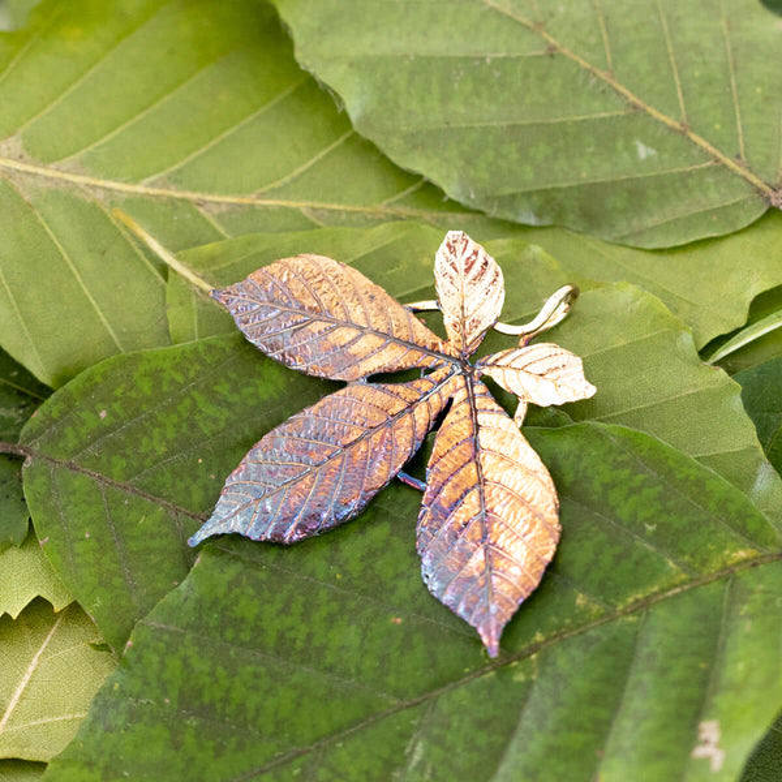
The camera sees the copper-colored metal leaf near <485, 514> at a depth of 0.141 m.
Between the surface at <734, 253> and the copper-colored metal leaf near <485, 514>, the distance is 0.056 m.
From the lens, the metal leaf pendant near <394, 419> is about 0.148 m away.
The depth of the surface at <596, 145> is 0.169 m.
The surface at <734, 253> is at a depth of 0.170 m.
In camera coordinates, the surface at <733, 452> has a depth of 0.152 m.
The surface at <773, 159> has a depth from the camera of 0.169 m.
